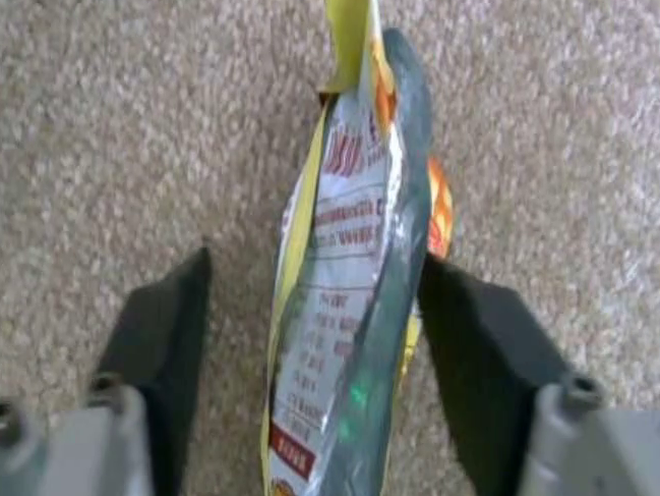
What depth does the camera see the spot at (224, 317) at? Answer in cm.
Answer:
13.2 cm
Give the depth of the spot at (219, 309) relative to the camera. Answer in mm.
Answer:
132 mm
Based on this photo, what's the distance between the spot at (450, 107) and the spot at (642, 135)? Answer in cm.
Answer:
7.2 cm
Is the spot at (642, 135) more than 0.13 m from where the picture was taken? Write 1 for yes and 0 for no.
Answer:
1
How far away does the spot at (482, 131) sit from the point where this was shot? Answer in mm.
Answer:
163 mm
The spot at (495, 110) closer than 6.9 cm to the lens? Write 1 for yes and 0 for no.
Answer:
0
